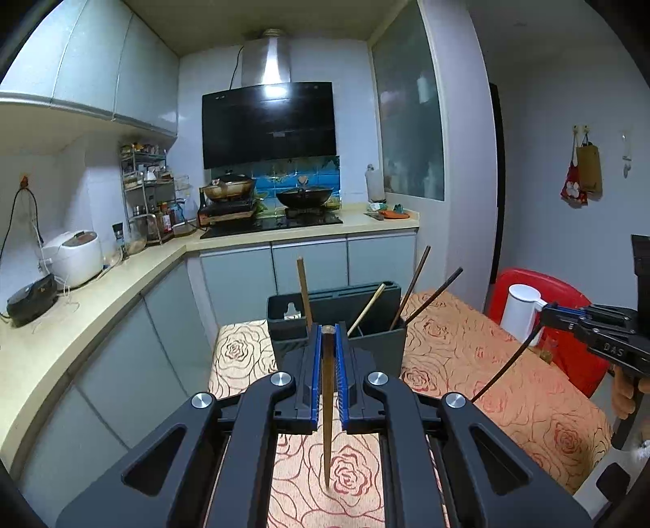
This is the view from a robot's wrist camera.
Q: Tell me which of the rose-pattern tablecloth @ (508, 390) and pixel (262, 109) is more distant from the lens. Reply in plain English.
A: Pixel (262, 109).
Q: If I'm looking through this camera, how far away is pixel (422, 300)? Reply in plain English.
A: The camera is 66.6 centimetres from pixel (422, 300).
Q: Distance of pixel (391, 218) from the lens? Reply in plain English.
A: 128.5 centimetres.
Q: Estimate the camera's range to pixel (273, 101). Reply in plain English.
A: Approximately 127.7 centimetres.
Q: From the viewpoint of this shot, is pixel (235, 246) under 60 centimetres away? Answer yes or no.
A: no
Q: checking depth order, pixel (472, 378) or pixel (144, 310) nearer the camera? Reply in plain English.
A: Pixel (472, 378) is nearer the lens.
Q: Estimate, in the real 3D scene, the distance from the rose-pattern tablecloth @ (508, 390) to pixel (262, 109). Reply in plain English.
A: About 169.7 centimetres.
